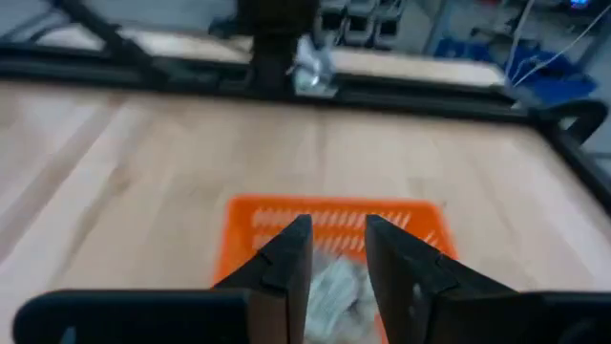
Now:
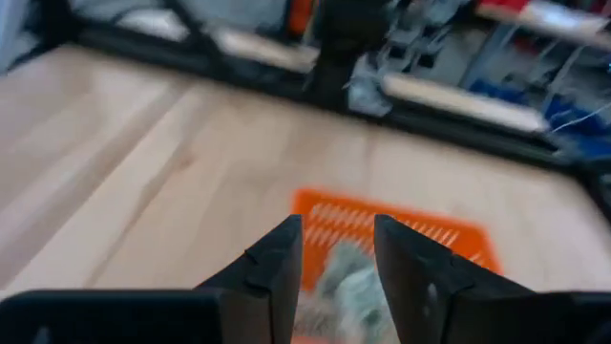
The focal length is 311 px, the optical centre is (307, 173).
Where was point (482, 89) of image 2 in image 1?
[449, 47]
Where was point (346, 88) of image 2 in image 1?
[289, 74]
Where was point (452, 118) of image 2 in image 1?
[406, 88]
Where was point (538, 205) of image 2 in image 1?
[500, 164]
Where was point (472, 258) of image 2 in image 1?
[426, 239]
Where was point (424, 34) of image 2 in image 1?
[382, 1]
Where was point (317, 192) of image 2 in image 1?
[253, 199]
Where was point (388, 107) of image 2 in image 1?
[336, 87]
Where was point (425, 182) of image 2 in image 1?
[382, 161]
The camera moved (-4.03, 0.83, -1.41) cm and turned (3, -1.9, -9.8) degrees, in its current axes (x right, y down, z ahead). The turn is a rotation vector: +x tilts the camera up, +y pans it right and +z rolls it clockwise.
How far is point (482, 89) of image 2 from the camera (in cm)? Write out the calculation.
Match in image 1: (449, 47)
Lens distortion: small
Corrected for the turn = (449, 47) rotated by (-3, 1.9, 9.8) degrees = (477, 90)
Disparity in x = 477 - 482 = -5 px, too small to triangulate
Depth ~ 243.4 cm
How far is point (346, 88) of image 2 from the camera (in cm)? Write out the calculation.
Match in image 1: (289, 74)
Lens distortion: small
Corrected for the turn = (289, 74) rotated by (-3, 1.9, 9.8) degrees = (315, 91)
Disparity in x = 315 - 346 = -31 px
Pixels from centre = 315 - 307 = 8 px
Depth = (focal length * move right - pixels from centre * move ahead) / disparity = (311 * (-4.03) - 8 * (-1.41)) / (-31) = (-1253.33 - (-11.28)) / (-31) = -1242.05 / (-31) = 40.1 cm
